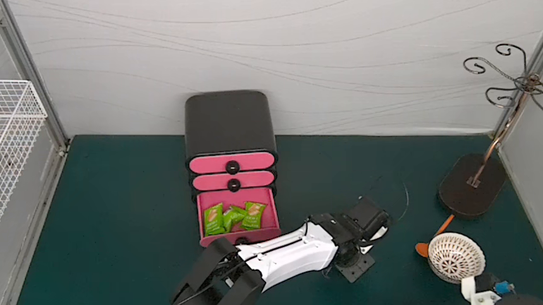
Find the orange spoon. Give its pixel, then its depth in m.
(421, 247), 1.011 m
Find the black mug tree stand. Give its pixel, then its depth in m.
(473, 183), 1.122 m
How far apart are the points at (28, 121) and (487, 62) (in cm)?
86.4
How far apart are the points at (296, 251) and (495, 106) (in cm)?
46.8
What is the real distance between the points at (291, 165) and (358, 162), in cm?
17.0
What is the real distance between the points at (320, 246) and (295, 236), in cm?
4.5
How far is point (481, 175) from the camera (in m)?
1.10
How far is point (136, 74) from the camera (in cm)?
110.3
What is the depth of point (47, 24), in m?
1.01
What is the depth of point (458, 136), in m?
1.25
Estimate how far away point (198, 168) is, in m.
0.98
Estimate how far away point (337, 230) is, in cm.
74.7
